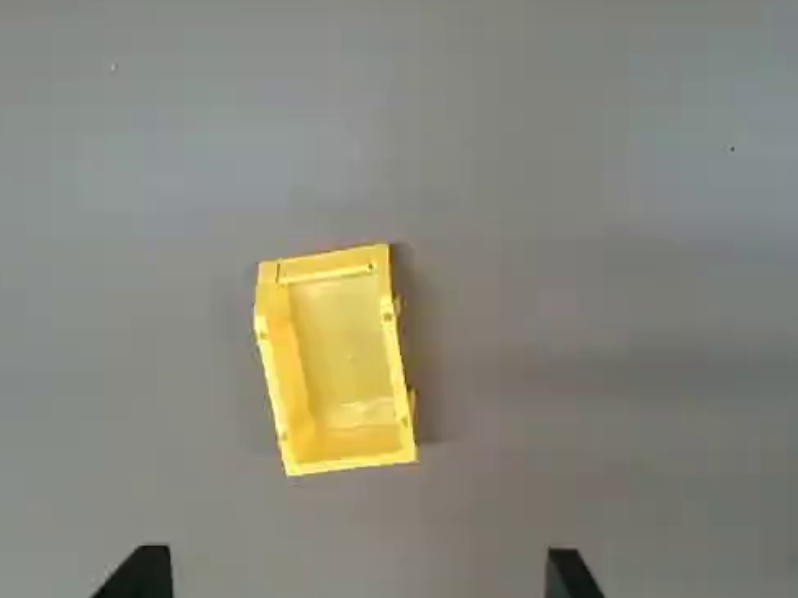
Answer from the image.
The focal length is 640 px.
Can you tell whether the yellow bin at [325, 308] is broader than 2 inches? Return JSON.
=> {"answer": true}
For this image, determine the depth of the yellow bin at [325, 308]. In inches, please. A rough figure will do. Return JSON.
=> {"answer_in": 23}
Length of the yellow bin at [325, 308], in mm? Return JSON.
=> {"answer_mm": 184}
